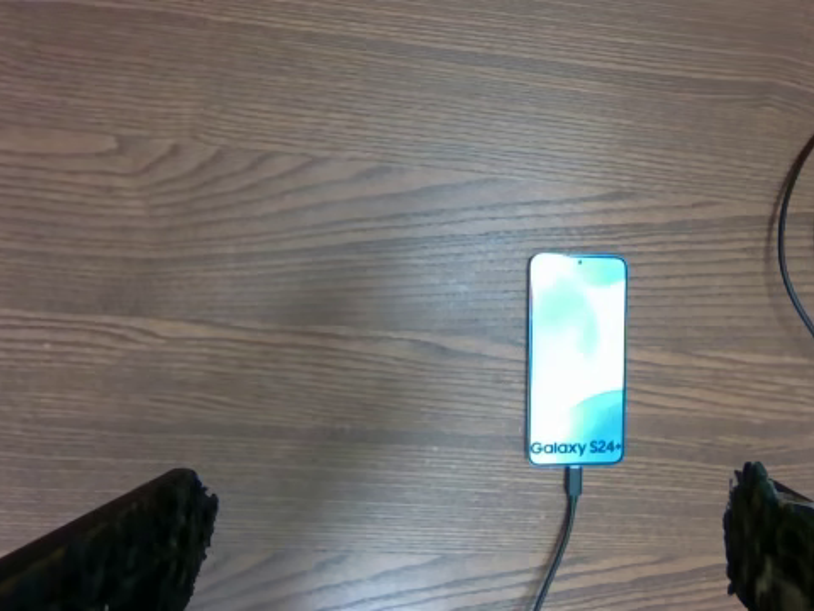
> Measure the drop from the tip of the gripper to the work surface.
31.4cm
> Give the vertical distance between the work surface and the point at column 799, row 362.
0.0cm
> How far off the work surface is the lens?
40.8cm
